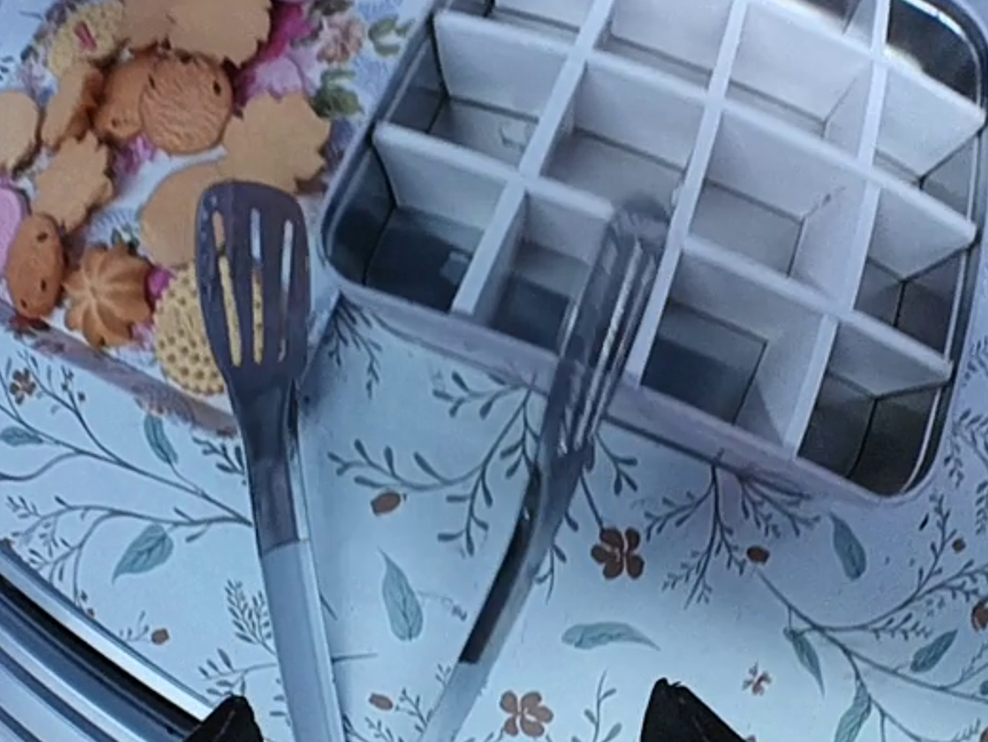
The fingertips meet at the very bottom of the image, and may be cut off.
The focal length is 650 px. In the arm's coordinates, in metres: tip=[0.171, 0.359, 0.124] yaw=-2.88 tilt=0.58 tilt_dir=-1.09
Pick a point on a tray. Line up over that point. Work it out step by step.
Tray: pixel (795, 95)
Where the gripper would land: (500, 600)
Offset right in the image: about 0.113 m
Offset up in the image: about 0.167 m
Image right, in the arm's axes = (cos(yaw), sin(yaw)) = (cos(-2.88), sin(-2.88)) = (-0.966, -0.259)
Image up, in the arm's axes = (-sin(yaw), cos(yaw)) = (0.259, -0.966)
Move = offset right * image right + offset up * image up = 0.113 * (-0.966, -0.259) + 0.167 * (0.259, -0.966) = (-0.066, -0.191) m
Target = tip + move = (0.171, 0.359) + (-0.066, -0.191) = (0.105, 0.168) m
Length of the move = sqrt((-0.066)^2 + (-0.191)^2) = 0.202 m
Lined up already (within 0.02 m)? 0.202 >= 0.02, so no
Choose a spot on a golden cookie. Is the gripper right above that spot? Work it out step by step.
Golden cookie: pixel (219, 16)
Where the gripper would land: (500, 600)
Offset right in the image: about -0.099 m
Offset up in the image: about 0.217 m
Image right, in the arm's axes = (cos(yaw), sin(yaw)) = (cos(-2.88), sin(-2.88)) = (-0.966, -0.259)
Image up, in the arm's axes = (-sin(yaw), cos(yaw)) = (0.259, -0.966)
Move = offset right * image right + offset up * image up = -0.099 * (-0.966, -0.259) + 0.217 * (0.259, -0.966) = (0.152, -0.184) m
Target = tip + move = (0.171, 0.359) + (0.152, -0.184) = (0.323, 0.175) m
Length of the move = sqrt(0.152^2 + (-0.184)^2) = 0.239 m
Lined up (within 0.02 m)? 0.239 >= 0.02, so no
